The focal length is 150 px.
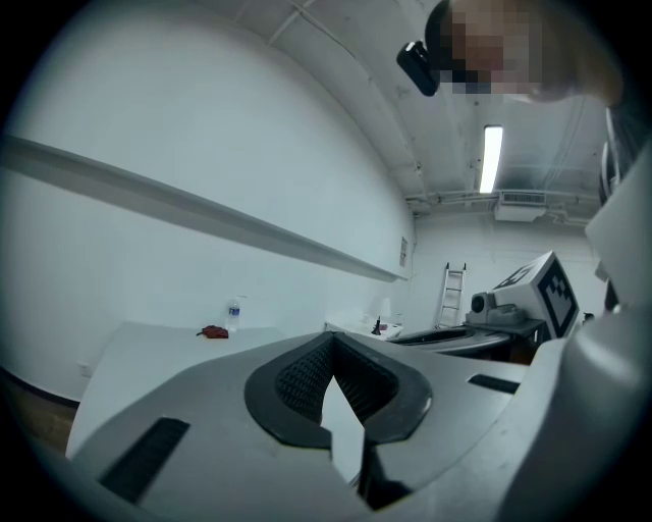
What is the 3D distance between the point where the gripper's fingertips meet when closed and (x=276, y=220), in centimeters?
84.8

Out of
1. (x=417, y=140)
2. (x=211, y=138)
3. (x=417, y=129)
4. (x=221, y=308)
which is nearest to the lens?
(x=211, y=138)

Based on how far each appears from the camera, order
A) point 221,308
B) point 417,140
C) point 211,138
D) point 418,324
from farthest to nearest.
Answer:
point 418,324, point 417,140, point 221,308, point 211,138

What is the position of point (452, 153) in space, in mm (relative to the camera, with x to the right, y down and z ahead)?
(1841, -1549, 1605)

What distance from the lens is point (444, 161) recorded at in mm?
1808

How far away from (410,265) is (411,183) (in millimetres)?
1718

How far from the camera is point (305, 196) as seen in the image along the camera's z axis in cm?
99.6

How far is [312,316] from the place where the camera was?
4.279 feet

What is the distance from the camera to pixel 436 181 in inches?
90.77

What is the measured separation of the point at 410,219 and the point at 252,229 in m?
3.210

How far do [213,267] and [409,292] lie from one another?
3536 mm

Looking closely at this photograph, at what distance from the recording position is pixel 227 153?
1.988ft

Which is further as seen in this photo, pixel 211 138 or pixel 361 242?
pixel 361 242

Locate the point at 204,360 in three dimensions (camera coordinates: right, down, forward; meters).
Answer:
(-0.515, 0.427, 0.473)

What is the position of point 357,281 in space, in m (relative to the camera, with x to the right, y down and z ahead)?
(0.355, 0.271, 1.782)

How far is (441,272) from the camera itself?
2.813 meters

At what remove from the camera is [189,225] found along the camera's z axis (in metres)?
0.631

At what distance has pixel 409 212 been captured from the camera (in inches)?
118.07

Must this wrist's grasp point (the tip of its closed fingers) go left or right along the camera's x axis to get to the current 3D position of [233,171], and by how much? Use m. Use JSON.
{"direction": "left", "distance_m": 0.478}

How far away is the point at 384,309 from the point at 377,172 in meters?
1.694

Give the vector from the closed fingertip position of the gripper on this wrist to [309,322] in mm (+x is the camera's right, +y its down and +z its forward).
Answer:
(-164, 505, 1173)

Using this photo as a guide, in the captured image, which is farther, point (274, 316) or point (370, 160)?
point (370, 160)

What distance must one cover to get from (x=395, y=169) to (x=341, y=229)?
5.576 ft

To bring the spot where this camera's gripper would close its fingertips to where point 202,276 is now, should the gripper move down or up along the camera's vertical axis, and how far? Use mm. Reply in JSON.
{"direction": "down", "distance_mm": 44}

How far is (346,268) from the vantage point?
5.314 ft

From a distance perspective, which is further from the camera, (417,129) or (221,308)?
(417,129)

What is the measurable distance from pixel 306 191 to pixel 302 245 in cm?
40.5
